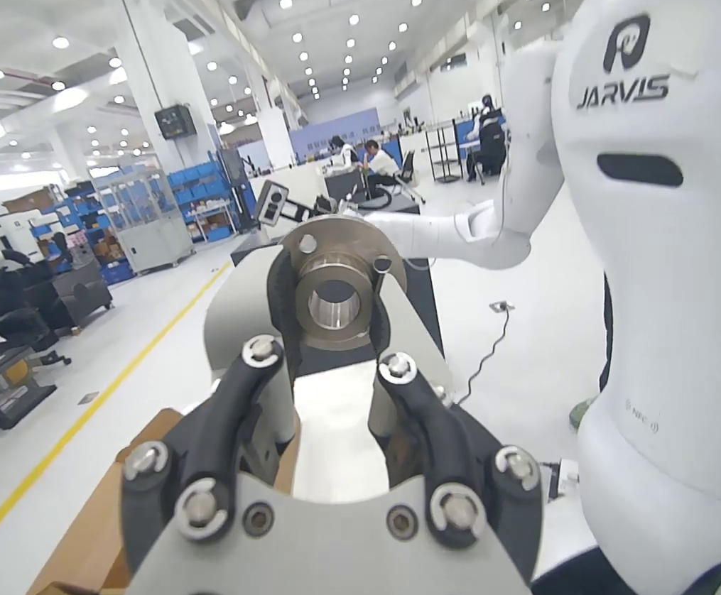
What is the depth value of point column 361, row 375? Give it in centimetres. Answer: 76.6 centimetres
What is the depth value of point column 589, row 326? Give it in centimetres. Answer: 187.8 centimetres
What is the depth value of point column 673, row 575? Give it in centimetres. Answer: 31.1 centimetres
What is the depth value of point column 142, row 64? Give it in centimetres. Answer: 439.9 centimetres
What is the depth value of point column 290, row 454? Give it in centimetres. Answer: 58.0 centimetres
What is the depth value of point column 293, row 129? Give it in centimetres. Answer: 658.3 centimetres
